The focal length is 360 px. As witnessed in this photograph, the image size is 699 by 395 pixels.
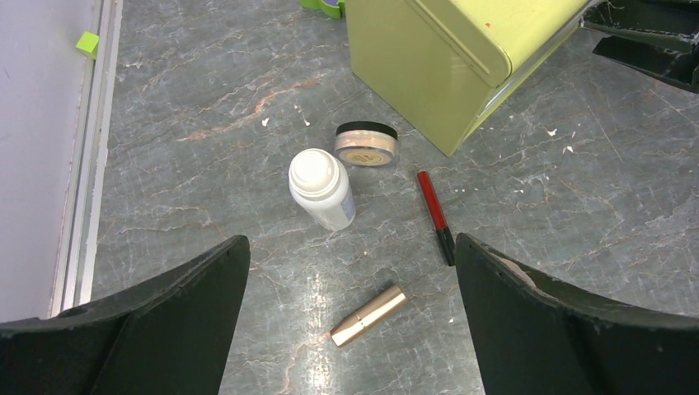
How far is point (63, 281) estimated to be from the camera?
1.320ft

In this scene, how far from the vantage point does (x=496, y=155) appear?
1.250ft

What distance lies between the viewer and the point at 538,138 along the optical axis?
15.07 inches

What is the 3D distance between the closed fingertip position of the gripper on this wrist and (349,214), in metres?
0.18

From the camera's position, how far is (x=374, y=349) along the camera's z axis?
0.35 meters

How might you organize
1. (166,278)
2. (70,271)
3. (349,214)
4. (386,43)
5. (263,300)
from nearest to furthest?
(166,278) → (386,43) → (349,214) → (263,300) → (70,271)

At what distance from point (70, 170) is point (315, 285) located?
0.35 m

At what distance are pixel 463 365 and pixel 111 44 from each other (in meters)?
0.55

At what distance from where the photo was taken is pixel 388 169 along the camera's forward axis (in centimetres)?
38.3

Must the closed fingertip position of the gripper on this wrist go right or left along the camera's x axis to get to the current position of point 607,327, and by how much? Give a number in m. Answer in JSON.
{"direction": "right", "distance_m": 0.045}

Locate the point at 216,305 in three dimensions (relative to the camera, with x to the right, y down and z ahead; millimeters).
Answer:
(-43, 33, 111)

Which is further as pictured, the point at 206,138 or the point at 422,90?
the point at 206,138

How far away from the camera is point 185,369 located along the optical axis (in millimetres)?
91

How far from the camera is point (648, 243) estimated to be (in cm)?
35.5

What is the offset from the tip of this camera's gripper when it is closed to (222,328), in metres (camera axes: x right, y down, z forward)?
(-0.042, 0.024, -0.033)

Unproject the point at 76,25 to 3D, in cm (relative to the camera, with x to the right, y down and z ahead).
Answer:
(-37.2, -23.2, 47.0)

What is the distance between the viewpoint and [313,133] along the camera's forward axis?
395 millimetres

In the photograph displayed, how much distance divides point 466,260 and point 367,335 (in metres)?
0.24

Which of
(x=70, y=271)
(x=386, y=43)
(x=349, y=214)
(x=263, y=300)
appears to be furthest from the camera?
(x=70, y=271)

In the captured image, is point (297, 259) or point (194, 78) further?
point (194, 78)

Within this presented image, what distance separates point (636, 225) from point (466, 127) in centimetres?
21.8

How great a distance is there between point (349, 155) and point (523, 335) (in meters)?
0.28

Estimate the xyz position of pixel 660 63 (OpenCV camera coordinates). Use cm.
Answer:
(25.3, -11.2, 29.2)

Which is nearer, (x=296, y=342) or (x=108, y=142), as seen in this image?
(x=296, y=342)

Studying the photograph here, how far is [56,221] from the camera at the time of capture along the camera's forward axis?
42.4cm

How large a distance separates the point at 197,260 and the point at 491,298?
0.304ft

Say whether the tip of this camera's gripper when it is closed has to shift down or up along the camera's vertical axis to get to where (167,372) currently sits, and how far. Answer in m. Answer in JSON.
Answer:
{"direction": "down", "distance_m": 0.022}
